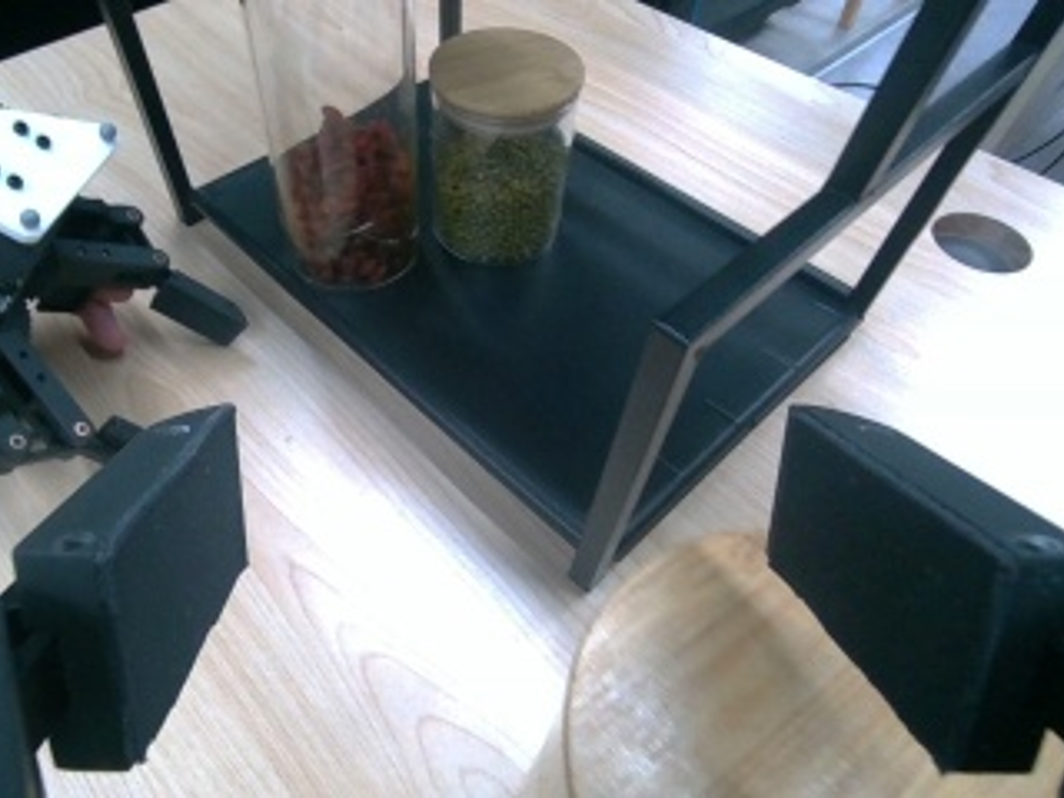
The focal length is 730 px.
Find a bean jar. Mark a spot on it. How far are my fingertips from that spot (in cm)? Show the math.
Where the fingertips would meet: at (504, 440), depth ≈ 11.2 cm
Bean jar: at (503, 74), depth ≈ 30.7 cm
Ahead = object depth − fingertip depth = 30.7 − 11.2 = 19.5 cm
Right of the fingertips ≈ 1.5 cm
Down from the fingertips ≈ -14.4 cm
Straight-line distance = √(ahead² + right² + down²) = √(19.5² + 1.5² + (-14.4)²) = 24.3 cm
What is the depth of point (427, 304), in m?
0.344
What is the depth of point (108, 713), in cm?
6.6
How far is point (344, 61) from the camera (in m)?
0.263
